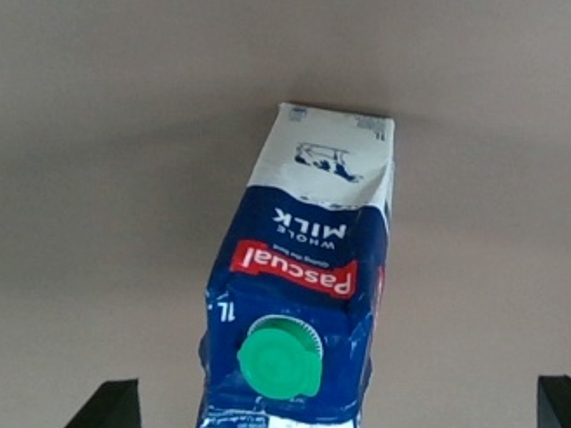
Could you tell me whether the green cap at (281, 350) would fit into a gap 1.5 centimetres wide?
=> No
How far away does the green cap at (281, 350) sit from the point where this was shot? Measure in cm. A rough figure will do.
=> Roughly 27 centimetres
